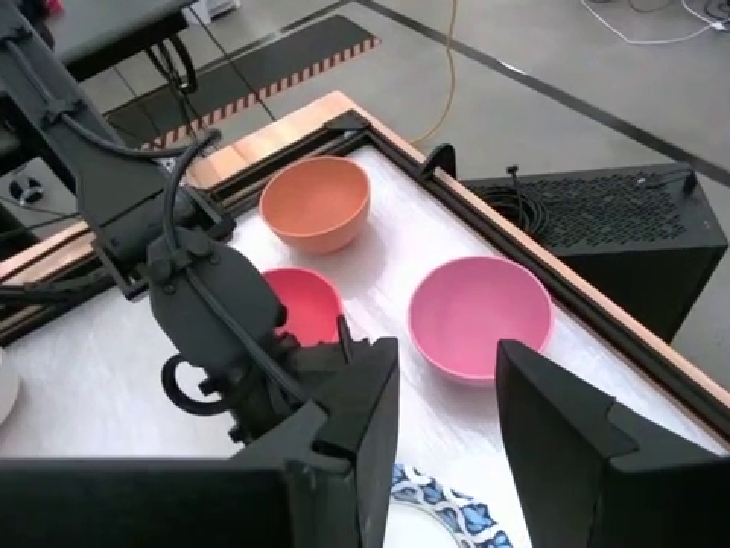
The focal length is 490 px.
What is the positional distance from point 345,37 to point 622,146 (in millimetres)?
1663

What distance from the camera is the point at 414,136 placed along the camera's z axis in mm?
2271

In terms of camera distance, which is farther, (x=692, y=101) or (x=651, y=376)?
(x=692, y=101)

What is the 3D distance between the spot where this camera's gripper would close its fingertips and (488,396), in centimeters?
44.1

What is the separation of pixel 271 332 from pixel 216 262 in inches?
2.14

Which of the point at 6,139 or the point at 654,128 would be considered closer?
the point at 6,139

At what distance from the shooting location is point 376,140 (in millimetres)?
828

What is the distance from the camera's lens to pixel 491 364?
534 millimetres

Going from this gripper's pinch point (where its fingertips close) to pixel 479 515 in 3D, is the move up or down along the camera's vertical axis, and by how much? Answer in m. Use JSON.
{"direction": "down", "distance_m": 0.188}

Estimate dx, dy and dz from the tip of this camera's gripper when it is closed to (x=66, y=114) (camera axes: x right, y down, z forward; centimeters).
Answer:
(-22.7, -13.1, 25.2)

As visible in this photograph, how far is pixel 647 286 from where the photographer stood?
1.017m

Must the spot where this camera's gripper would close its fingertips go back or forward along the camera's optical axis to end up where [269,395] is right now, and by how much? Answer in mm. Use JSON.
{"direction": "forward", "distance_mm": 236}

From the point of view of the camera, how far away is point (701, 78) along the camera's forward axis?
2.183 m

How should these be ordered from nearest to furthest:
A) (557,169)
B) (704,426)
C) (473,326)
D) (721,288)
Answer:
(704,426) → (473,326) → (721,288) → (557,169)

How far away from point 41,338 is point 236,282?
55.3 centimetres

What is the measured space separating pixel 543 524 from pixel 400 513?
0.412 metres

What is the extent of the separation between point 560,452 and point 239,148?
88.0 centimetres

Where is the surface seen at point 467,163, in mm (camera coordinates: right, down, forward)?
(439, -467, 2082)

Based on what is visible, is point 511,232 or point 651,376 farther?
point 511,232

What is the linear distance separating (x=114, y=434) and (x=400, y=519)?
35.0 centimetres

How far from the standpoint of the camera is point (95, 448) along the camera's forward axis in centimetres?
57.9

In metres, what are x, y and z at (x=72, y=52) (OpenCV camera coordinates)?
(-0.690, -0.524, 1.215)

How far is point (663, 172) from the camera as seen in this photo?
103.7cm

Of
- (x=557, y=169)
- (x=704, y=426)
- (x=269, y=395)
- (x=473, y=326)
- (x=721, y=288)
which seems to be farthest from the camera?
(x=557, y=169)

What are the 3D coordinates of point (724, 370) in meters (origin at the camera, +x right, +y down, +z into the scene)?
(1.035, 0.278, 1.343)

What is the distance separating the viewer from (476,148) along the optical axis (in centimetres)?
213.8

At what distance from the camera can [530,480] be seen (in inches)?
3.50
